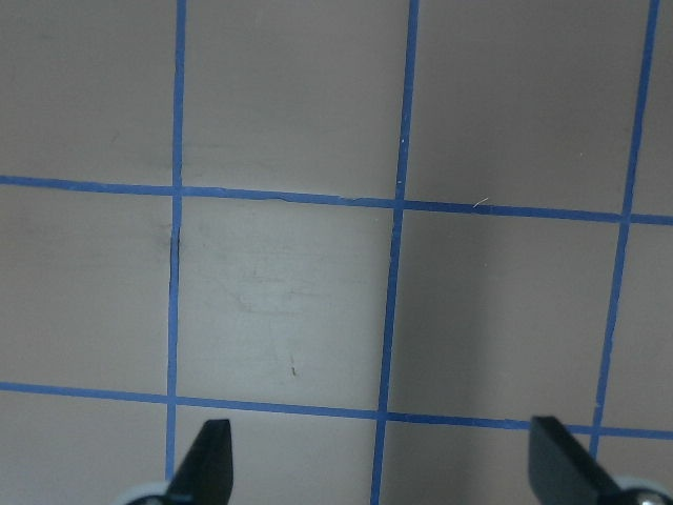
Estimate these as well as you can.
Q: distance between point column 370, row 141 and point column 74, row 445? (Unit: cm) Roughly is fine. Straight line: 49 cm.
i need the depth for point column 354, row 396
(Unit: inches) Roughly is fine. 22 in or so.
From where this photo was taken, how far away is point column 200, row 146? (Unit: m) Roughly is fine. I'd estimate 0.52 m.
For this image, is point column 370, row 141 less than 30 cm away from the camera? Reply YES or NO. NO.
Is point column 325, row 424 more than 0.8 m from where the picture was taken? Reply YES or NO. NO.
